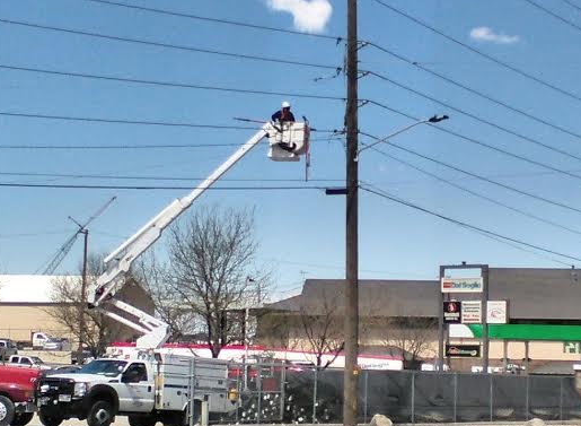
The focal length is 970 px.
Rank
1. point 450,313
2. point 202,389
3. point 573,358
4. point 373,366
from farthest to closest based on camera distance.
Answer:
point 573,358 > point 373,366 > point 450,313 > point 202,389

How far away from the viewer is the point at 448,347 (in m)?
53.6

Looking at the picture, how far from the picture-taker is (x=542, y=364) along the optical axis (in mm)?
77687

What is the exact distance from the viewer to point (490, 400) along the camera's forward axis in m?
37.0

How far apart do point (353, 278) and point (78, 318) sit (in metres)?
40.6

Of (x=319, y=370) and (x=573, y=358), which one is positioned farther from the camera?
(x=573, y=358)

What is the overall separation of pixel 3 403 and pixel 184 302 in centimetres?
2278

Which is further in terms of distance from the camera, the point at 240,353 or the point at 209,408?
the point at 240,353

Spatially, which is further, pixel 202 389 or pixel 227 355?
pixel 227 355

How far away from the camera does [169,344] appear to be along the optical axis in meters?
51.7

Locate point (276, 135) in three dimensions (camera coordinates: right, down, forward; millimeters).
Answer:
(-393, -2258, 28057)

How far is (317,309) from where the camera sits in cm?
6607

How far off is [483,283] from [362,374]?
13226 mm

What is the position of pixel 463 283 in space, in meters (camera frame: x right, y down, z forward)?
(8.13, 3.29, 45.62)

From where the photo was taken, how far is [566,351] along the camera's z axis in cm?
7862

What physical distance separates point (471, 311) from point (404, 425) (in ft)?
44.2

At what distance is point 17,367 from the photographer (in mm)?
29063

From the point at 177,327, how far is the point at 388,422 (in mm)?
24358

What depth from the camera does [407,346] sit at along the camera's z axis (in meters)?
74.9

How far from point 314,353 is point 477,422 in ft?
78.0

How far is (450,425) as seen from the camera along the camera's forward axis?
112 feet

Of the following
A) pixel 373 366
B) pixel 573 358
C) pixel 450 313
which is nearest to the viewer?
pixel 450 313

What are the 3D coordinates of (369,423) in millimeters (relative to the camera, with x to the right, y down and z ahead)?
(2662, 7075, 32702)
